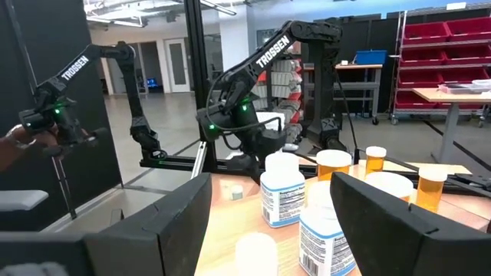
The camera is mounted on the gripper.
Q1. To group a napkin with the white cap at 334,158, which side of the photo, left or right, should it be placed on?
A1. Right

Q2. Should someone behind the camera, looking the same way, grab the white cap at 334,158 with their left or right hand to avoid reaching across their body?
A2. Right

